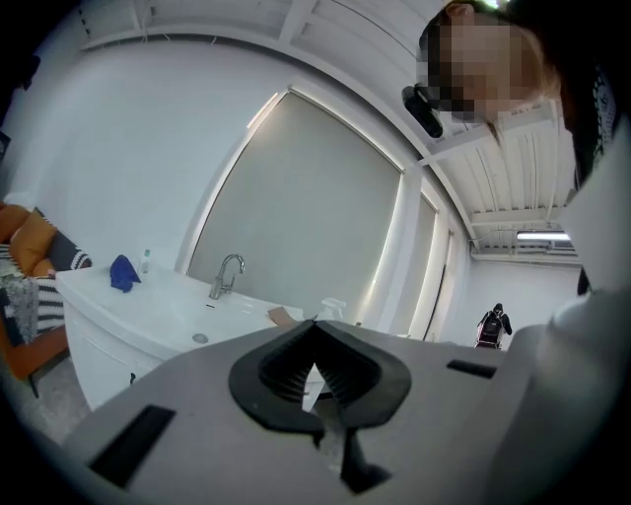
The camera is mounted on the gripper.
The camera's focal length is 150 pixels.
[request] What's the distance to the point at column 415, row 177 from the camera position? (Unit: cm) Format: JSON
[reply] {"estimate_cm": 146.9}
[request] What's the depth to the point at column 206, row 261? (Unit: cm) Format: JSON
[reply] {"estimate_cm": 80.2}
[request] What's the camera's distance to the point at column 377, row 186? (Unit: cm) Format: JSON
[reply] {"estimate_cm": 138.6}
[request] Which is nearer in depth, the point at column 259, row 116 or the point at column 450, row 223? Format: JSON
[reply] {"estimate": "point at column 259, row 116"}
